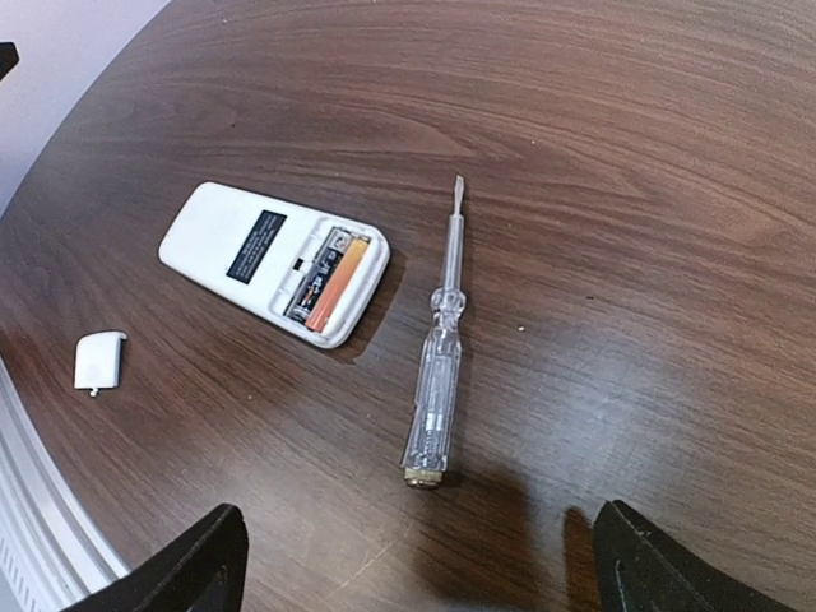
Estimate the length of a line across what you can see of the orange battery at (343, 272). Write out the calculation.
Actual span ≈ 4.2 cm
Opposite edges: (312, 329), (362, 240)
Apparent span = √((362 − 312)² + (329 − 240)²) = 102 px
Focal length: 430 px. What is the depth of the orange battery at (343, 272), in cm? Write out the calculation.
Depth = focal length × actual span / apparent span = 430 × 4.2 / 102 = 17.7 cm
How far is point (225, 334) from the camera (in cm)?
19.9
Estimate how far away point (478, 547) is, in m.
0.13
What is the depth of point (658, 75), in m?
0.19
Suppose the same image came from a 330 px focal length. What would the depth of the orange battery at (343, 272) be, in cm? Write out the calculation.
Depth = focal length × actual span / apparent span = 330 × 4.2 / 102 = 13.6 cm
